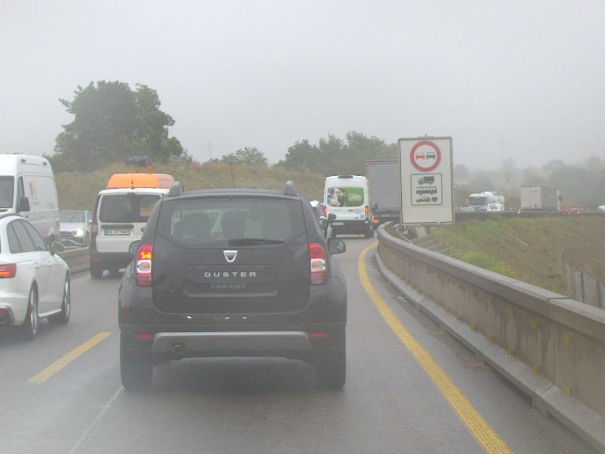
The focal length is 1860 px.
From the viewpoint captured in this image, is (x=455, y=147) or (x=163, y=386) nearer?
(x=163, y=386)

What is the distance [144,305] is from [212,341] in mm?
595

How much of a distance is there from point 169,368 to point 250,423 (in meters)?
0.74

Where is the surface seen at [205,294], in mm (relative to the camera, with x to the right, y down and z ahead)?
(-717, 498, 13779)

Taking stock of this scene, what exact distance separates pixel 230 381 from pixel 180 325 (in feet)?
1.85

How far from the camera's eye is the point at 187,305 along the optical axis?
552 inches

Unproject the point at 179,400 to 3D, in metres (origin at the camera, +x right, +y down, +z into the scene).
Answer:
(-0.93, 1.30, 14.03)

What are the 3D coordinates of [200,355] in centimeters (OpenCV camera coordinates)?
(-77, 97, 1414)

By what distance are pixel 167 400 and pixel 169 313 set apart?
65 centimetres

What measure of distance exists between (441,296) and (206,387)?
10.3m

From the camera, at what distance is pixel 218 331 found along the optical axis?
46.3 ft

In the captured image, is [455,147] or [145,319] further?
[455,147]

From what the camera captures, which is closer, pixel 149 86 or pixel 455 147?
pixel 149 86

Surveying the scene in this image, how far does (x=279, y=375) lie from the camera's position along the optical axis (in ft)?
46.0

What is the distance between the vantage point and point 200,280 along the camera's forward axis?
1395 cm

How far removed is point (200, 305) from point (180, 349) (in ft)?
1.25

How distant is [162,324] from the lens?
14.0 meters

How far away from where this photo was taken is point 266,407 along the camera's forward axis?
14031 mm

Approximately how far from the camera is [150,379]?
14.0m

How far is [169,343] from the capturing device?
13999mm

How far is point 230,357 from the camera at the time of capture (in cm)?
1405
